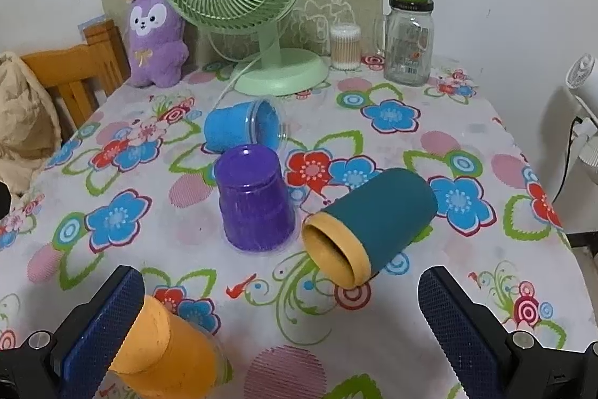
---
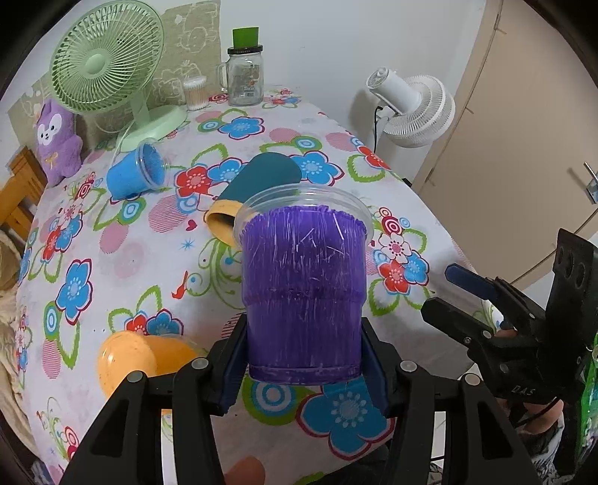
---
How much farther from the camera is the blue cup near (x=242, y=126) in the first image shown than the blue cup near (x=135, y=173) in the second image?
12.9 cm
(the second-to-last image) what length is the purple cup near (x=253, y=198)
9.5 cm
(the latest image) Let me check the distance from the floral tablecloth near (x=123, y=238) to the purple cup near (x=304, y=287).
27.1 cm
